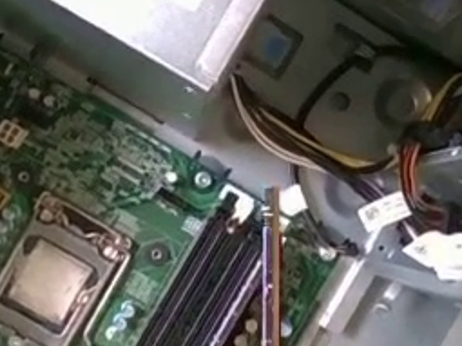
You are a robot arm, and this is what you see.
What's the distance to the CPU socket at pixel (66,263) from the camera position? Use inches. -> 13.8in
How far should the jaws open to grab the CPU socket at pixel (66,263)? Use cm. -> 4.9cm
